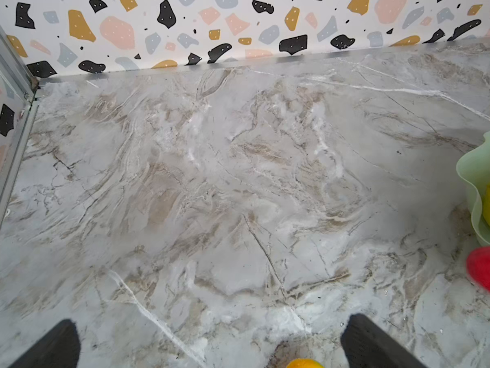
The along-axis distance from the fingertips to the pale mint-green scalloped bowl at <472, 171> works out to 23 cm.
Aligning the TCP with the pale mint-green scalloped bowl at <472, 171> requires a shift to the right.
